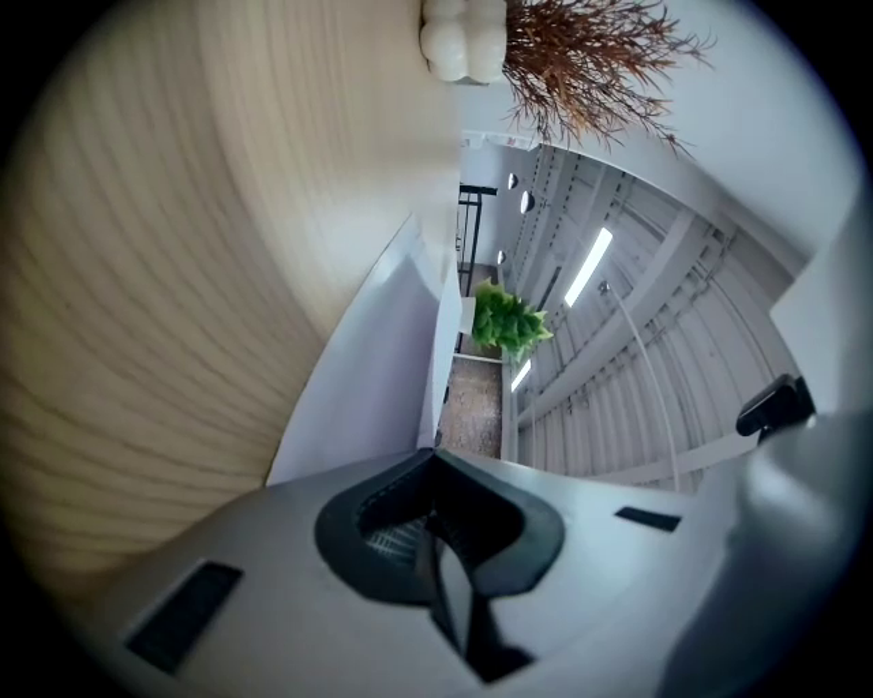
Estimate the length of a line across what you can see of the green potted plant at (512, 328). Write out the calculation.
True size ≈ 18.5 cm
Edges: (475, 306), (536, 343)
Size in pixels = √((536 − 475)² + (343 − 306)²) = 71 px
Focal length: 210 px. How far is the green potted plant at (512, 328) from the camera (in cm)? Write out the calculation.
Distance = focal length × true size / size in pixels = 210 × 18.5 / 71 = 54.7 cm
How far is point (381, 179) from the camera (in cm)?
11.3
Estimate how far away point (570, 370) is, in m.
2.758
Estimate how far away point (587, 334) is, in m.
2.879
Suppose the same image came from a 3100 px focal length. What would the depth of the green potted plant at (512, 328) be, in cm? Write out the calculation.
Distance = focal length × true size / size in pixels = 3100 × 18.5 / 71 = 807.7 cm
